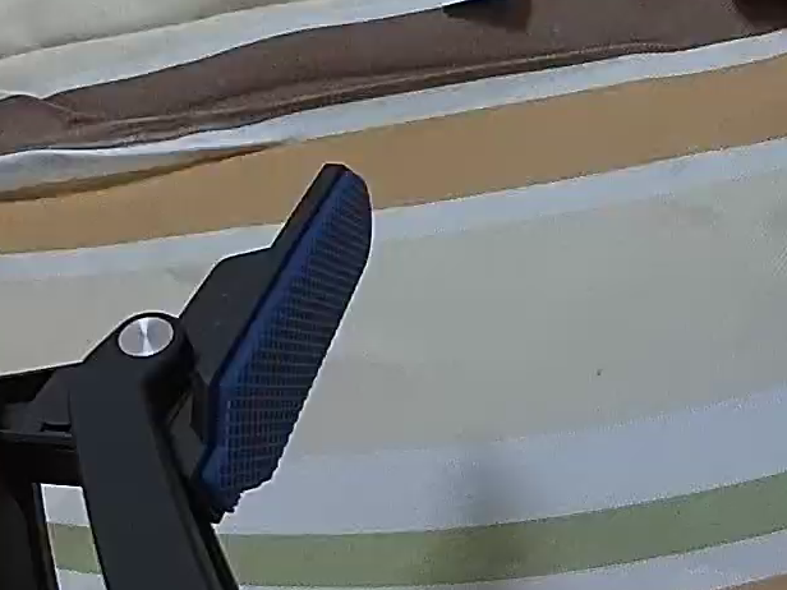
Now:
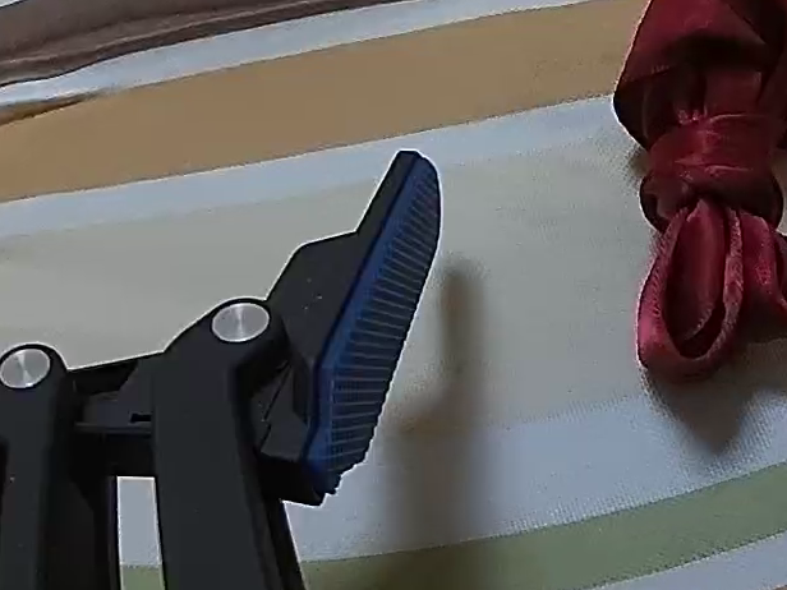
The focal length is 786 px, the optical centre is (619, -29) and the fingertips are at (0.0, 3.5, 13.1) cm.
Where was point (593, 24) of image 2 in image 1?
[717, 90]
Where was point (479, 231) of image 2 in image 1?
[600, 265]
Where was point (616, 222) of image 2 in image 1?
[723, 258]
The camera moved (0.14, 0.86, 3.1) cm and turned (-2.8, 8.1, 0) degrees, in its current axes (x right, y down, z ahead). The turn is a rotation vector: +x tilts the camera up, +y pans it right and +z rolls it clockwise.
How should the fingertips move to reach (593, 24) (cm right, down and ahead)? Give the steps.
In image 1: (717, 90)
Lens distortion: small
Without the rotation = (717, 90) rotated by (2.8, -8.1, 0) degrees = (605, 50)
Disparity in y = 50 - 24 = 26 px
Pixels from centre = 50 - (-29) = 79 px
Depth = (focal length × move down - pixels from centre × move ahead) / disparity = (786 × 0.86 - 79 × 3.1) / 26 = (675.96 - 244.9) / 26 = 431.06 / 26 = 16.6 cm
Right of the camera = (x - centre x) × depth / focal length = (593 - 619) × 16.6 / 786 = -0.5 cm
Down from the camera = (y - centre y) × depth / focal length = (24 - (-29)) × 16.6 / 786 = 1.1 cm
Offset = (right, down, depth) - fingertips = (-0.5, 1.1, 16.6) - (0.0, 3.5, 13.1) = (-0.5, -2.4, 3.5) cm
Would closing now pinch that exact spot? no
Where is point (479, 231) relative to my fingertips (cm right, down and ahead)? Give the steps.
In image 1: (600, 265)
Lens distortion: too large to triangulate
Estimated depth ≈ 13.2 cm
Right of the camera ≈ -2.5 cm
Down from the camera ≈ 4.6 cm
Offset = (right, down, depth) - fingertips = (-2.5, 4.6, 13.2) - (0.0, 3.5, 13.1) = (-2.5, 1.1, 0.1) cm
Would closing now pinch that exact spot? maybe
